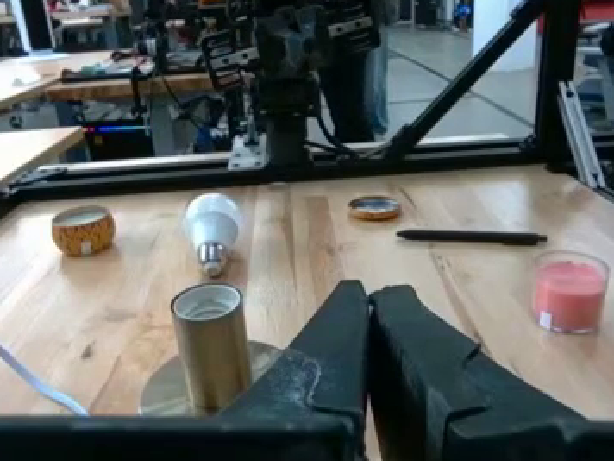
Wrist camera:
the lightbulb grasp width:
1.9 inches
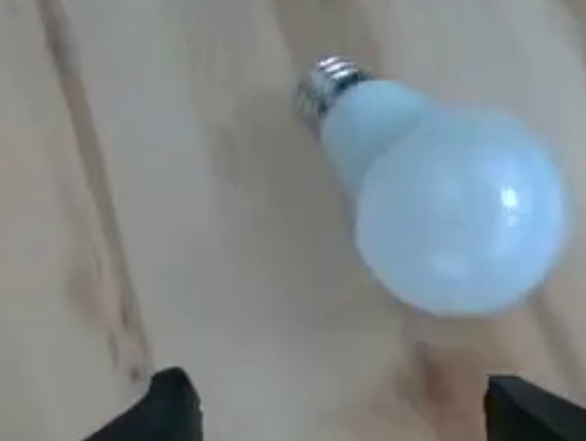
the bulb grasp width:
2.5 inches
